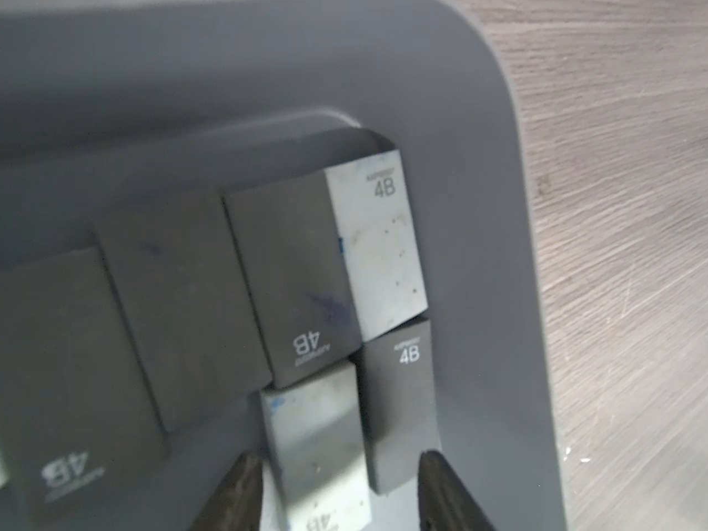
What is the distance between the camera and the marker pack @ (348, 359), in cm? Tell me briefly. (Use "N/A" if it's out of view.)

N/A

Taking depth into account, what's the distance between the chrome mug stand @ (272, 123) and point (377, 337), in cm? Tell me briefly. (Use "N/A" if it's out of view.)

N/A

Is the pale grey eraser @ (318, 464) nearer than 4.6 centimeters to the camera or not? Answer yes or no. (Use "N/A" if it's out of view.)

No

